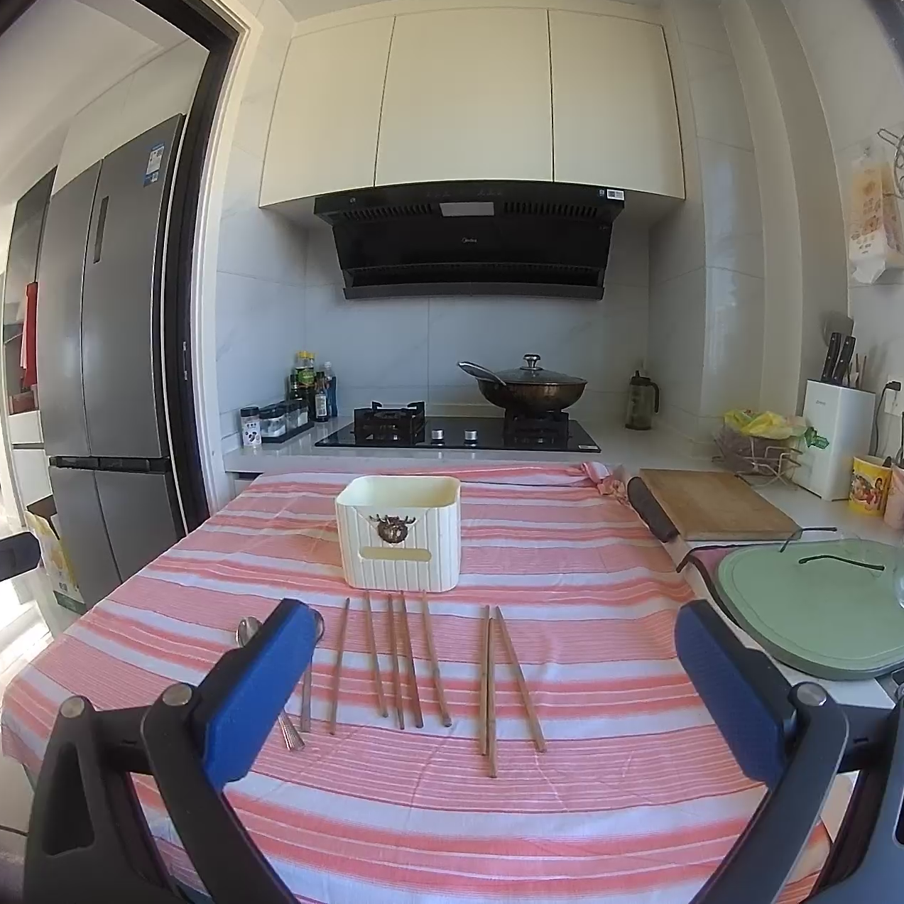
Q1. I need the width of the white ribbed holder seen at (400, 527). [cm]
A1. 16.1 centimetres.

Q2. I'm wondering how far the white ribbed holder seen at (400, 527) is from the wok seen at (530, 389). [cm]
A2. 68.8 centimetres.

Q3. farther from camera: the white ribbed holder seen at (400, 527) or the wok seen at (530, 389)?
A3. The wok.

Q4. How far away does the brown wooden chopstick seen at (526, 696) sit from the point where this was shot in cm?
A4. 38.8 centimetres.

